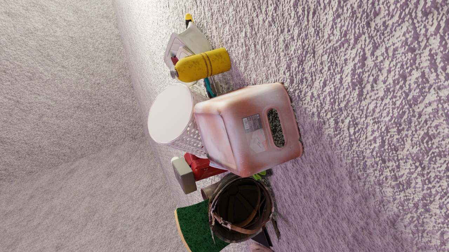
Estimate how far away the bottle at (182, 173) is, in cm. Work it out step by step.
Edge pixels: (177, 156), (191, 192)
Physical size: about 14.1 cm
Apparent size = sqrt((191 - 177)^2 + (192 - 156)^2) = 39 px
Focal length: about 320 px
Distance from the camera = focal length * physical size / apparent size = 320 * 14.1 / 39 = 115.7 cm
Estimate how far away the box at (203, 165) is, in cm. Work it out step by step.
Edge pixels: (183, 157), (226, 170)
Physical size: about 16.1 cm
Apparent size = sqrt((226 - 183)^2 + (170 - 157)^2) = 45 px
Distance from the camera = focal length * physical size / apparent size = 320 * 16.1 / 45 = 114.5 cm
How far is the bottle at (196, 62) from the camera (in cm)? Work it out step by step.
Edge pixels: (170, 74), (229, 57)
Physical size: about 17.3 cm
Apparent size = sqrt((229 - 170)^2 + (74 - 57)^2) = 61 px
Distance from the camera = focal length * physical size / apparent size = 320 * 17.3 / 61 = 90.8 cm
